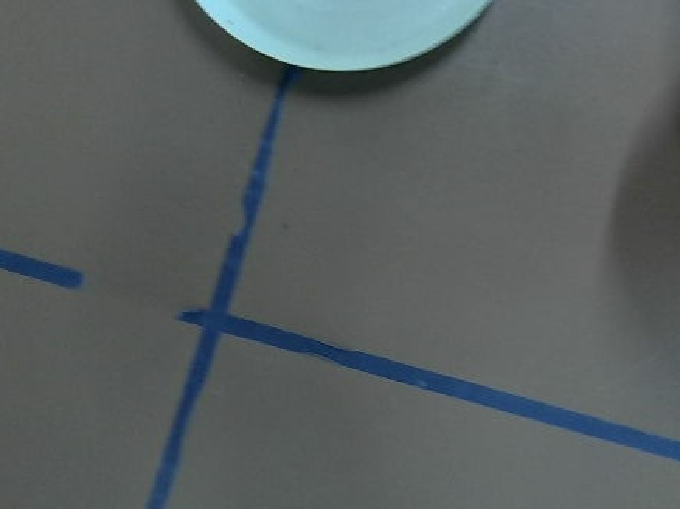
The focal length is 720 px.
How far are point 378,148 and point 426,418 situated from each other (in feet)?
0.470

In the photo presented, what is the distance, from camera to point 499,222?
0.370 m

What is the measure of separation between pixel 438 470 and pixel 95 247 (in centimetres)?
21.4

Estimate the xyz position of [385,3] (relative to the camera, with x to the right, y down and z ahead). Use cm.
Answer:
(2.4, -13.1, 37.4)

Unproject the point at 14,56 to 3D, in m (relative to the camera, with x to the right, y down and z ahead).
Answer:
(-0.170, -0.104, 0.391)

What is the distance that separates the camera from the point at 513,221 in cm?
37.0

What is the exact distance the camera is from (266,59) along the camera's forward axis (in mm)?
382

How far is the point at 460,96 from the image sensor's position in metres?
0.374

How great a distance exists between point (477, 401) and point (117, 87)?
0.250 m

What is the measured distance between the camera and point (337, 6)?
375 mm

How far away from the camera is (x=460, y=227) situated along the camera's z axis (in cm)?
37.2

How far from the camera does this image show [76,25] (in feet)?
1.277

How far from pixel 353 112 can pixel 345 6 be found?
0.179ft

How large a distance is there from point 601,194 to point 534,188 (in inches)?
1.38

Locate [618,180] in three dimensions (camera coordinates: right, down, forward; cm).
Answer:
(14.6, -3.9, 36.6)

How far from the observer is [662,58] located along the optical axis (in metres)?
0.365

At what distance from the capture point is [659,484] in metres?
0.361

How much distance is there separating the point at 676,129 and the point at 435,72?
130 millimetres
